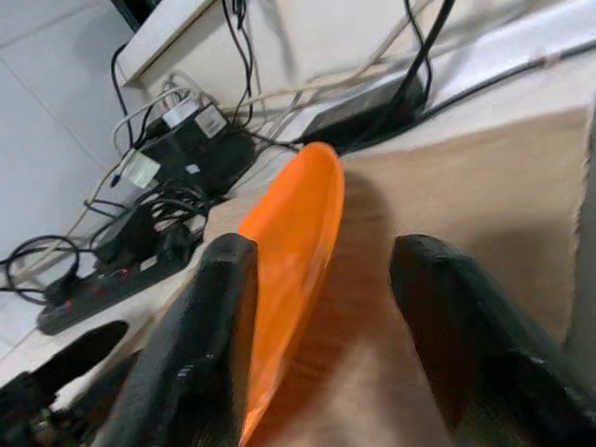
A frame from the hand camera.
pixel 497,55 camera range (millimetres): 315
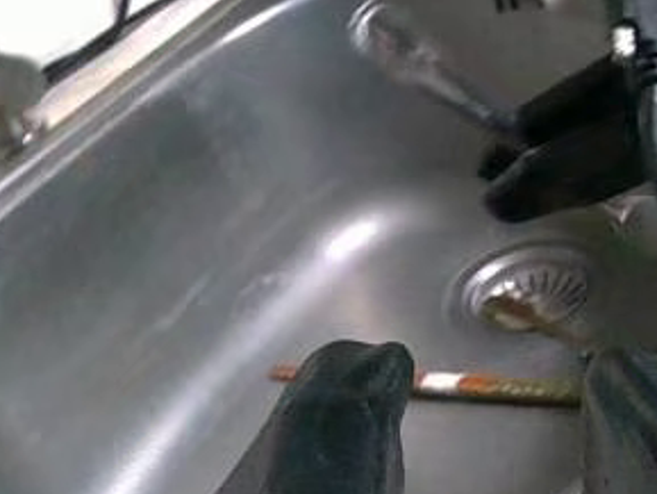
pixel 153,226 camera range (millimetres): 552
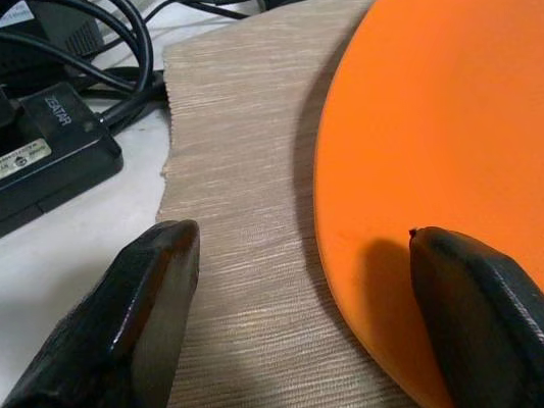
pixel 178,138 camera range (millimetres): 196
